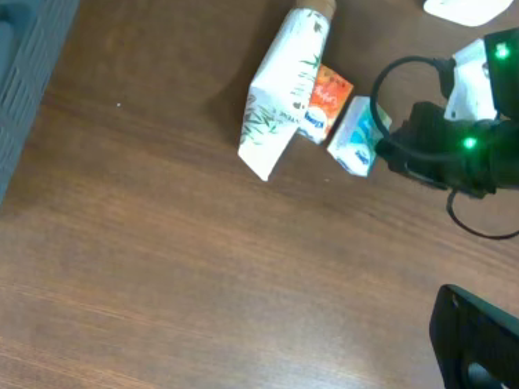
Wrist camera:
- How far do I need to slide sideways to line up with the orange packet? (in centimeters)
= right 12.7
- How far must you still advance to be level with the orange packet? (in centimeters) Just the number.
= 40.3
